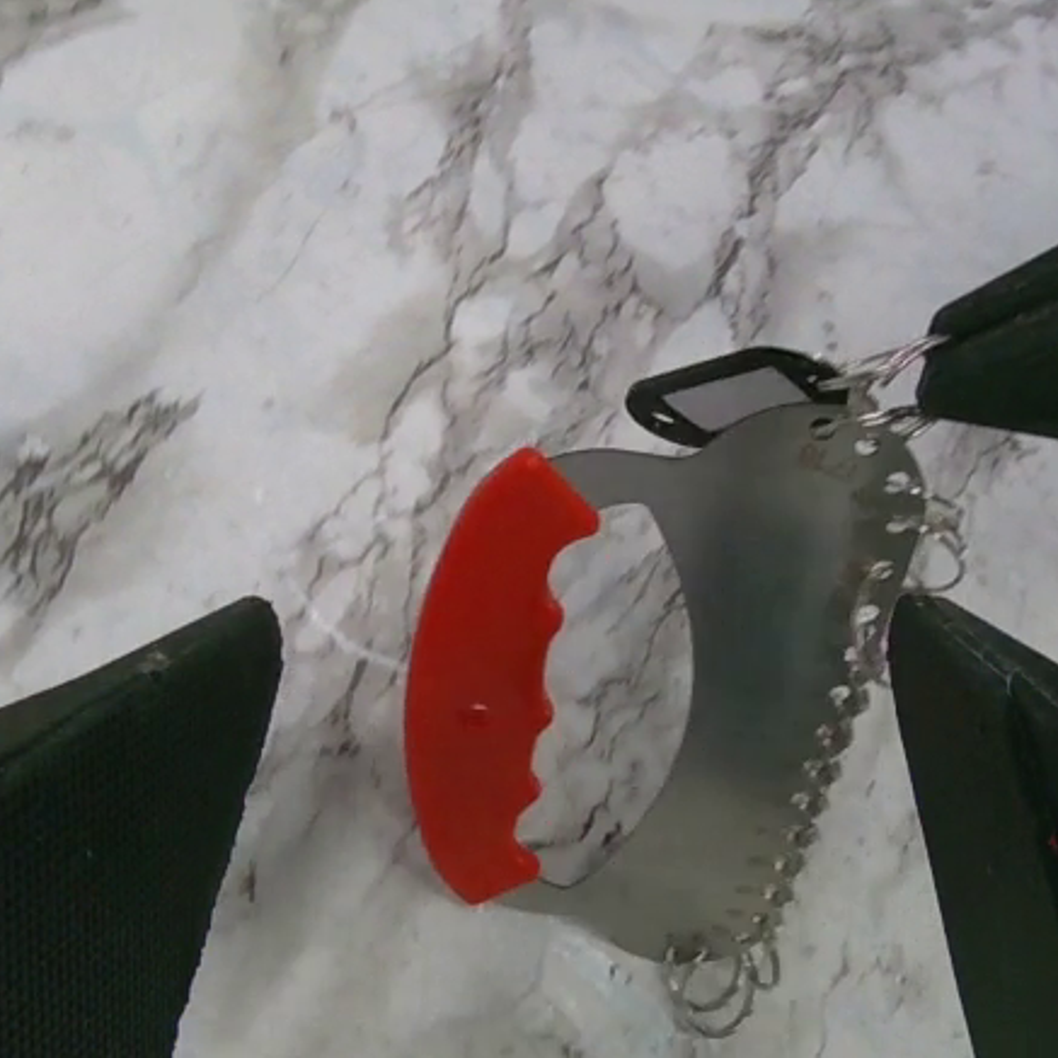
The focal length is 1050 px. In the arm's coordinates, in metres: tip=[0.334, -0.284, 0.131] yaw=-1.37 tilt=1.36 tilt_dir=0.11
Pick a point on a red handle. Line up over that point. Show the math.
Red handle: pixel (478, 713)
Where the gripper would land: (457, 727)
Offset right in the image: about 0.004 m
Offset up in the image: about 0.002 m
Image right, in the arm's axes = (cos(yaw), sin(yaw)) = (cos(-1.37), sin(-1.37)) = (0.199, -0.980)
Image up, in the arm's axes = (-sin(yaw), cos(yaw)) = (0.980, 0.199)
Move = offset right * image right + offset up * image up = 0.004 * (0.199, -0.980) + 0.002 * (0.980, 0.199) = (0.003, -0.004) m
Goal = tip + move = (0.334, -0.284) + (0.003, -0.004) = (0.337, -0.288) m
Length of the move = sqrt(0.003^2 + (-0.004)^2) = 0.005 m
Lined up before the move (within 0.02 m)? 0.005 < 0.02, so yes
